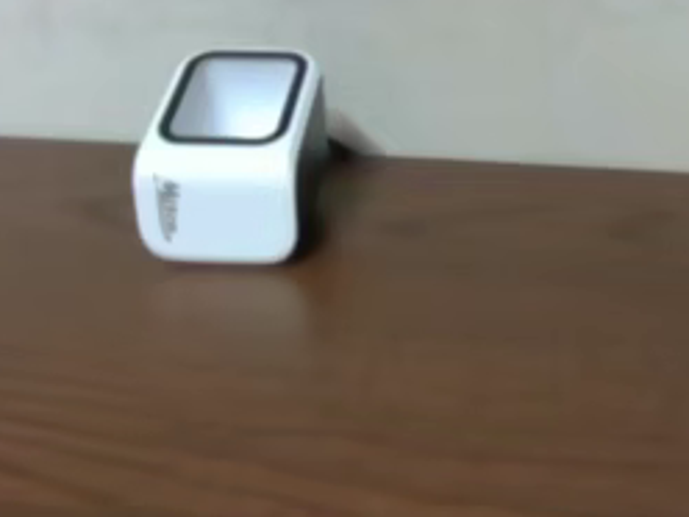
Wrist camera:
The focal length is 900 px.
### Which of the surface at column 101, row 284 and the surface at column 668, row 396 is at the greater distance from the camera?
The surface at column 101, row 284.

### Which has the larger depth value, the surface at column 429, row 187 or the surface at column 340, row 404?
The surface at column 429, row 187.

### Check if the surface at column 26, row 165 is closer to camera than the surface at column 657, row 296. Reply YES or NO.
NO.

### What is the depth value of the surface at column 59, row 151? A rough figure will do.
69 cm.

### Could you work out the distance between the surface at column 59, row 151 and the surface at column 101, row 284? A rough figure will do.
21 cm.

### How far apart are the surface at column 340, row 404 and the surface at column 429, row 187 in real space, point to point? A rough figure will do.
23 cm.

